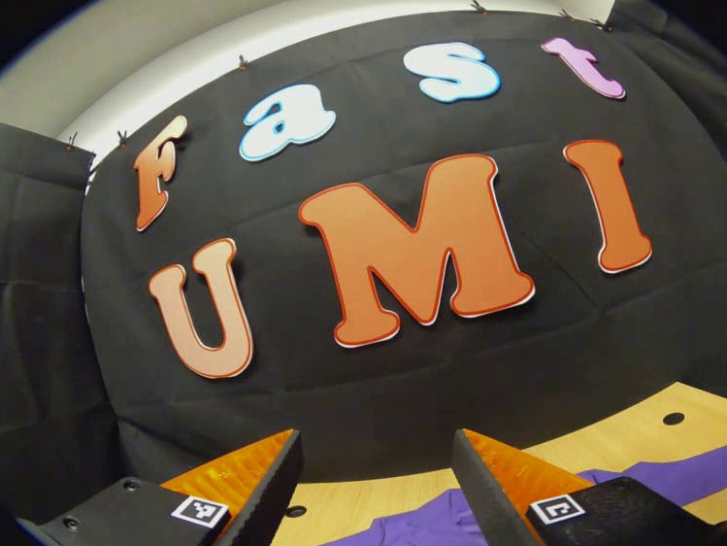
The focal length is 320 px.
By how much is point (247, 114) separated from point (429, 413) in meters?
0.417

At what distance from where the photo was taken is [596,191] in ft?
0.720

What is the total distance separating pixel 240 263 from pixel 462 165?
0.232 metres

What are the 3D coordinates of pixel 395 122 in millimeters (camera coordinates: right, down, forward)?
(28, -161, 260)

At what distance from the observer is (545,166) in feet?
0.757

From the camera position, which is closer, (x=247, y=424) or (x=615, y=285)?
(x=615, y=285)

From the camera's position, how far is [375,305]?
0.260 m

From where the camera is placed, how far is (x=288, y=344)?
28.4 centimetres

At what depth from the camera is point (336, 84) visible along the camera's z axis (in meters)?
0.278

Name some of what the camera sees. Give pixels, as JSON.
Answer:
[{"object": "sleeve", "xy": [714, 468]}]

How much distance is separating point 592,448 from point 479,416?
0.141 m

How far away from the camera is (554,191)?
23.0 cm

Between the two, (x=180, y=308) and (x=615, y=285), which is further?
(x=180, y=308)

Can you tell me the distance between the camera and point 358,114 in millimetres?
269

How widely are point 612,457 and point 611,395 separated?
8.1 centimetres

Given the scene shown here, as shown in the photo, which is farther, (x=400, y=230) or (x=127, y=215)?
(x=127, y=215)

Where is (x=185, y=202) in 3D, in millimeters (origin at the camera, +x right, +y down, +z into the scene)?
(-208, -99, 315)

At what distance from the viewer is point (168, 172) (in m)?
0.324
